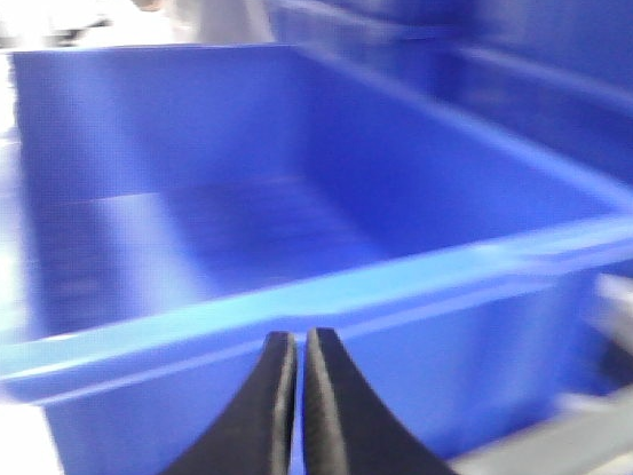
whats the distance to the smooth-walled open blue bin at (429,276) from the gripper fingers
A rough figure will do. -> Estimated at 5 in.
